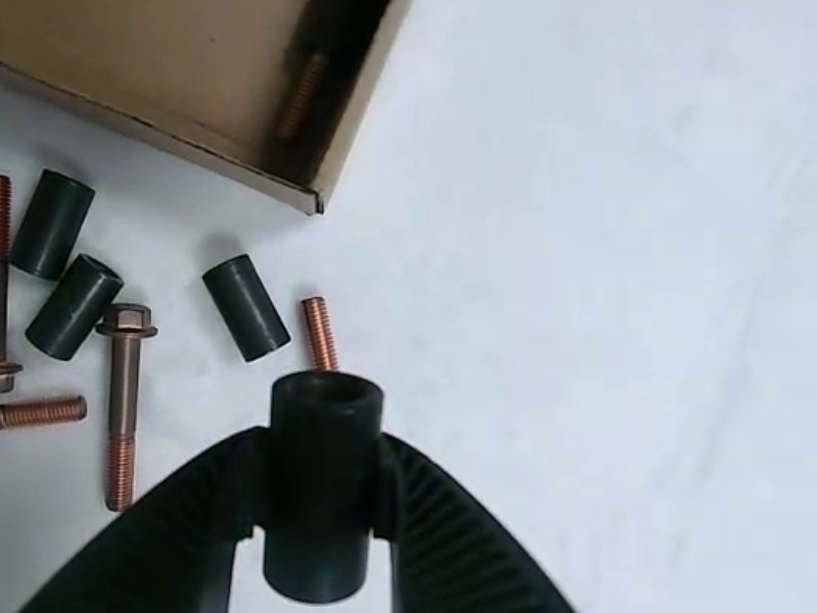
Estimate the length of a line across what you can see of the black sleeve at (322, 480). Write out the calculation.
True size ≈ 4.6 cm
Edge pixels: (314, 604), (331, 370)
Size in pixels = √((331 − 314)² + (604 − 370)²) = 235 px
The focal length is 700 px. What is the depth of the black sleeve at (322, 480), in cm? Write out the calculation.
Depth = focal length × true size ÷ size in pixels = 700 × 4.6 ÷ 235 = 13.7 cm
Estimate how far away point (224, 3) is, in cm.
23.6
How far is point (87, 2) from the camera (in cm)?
23.5
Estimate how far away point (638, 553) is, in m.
0.263
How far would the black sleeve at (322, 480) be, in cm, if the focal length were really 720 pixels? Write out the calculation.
Depth = focal length × true size ÷ size in pixels = 720 × 4.6 ÷ 235 = 14.1 cm
